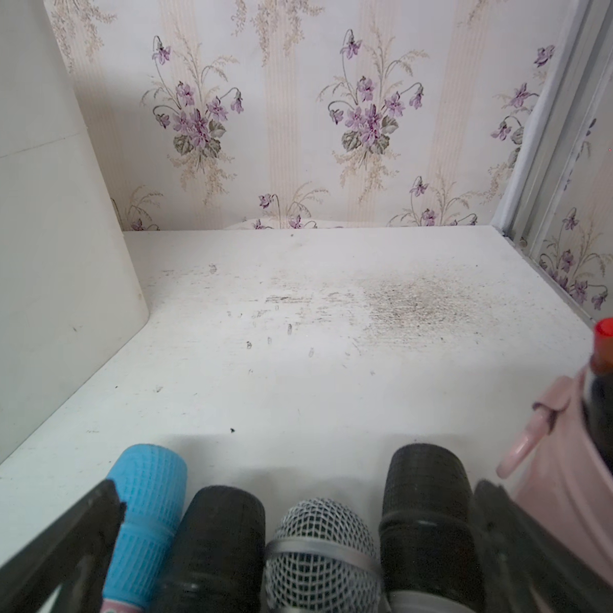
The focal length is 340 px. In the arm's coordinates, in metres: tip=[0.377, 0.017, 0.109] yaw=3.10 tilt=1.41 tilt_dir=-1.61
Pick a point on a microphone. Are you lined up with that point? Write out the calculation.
Microphone: pixel (323, 573)
Where the gripper would land, going straight down: (297, 588)
Gap right in the picture ≈ 0.011 m
Gap up in the picture ≈ 0.003 m
Picture right, in the arm's axes = (cos(yaw), sin(yaw)) = (cos(3.10), sin(3.10)) = (-0.999, 0.042)
Picture up, in the arm's axes = (-sin(yaw), cos(yaw)) = (-0.042, -0.999)
Move = gap right · picture right + gap up · picture up = 0.011 · (-0.999, 0.042) + 0.003 · (-0.042, -0.999) = (-0.011, -0.003) m
Target = tip + move = (0.377, 0.017) + (-0.011, -0.003) = (0.366, 0.014) m
Length of the move = √((-0.011)² + (-0.003)²) = 0.011 m
Lined up (within 0.02 m)? 0.011 < 0.02, so yes
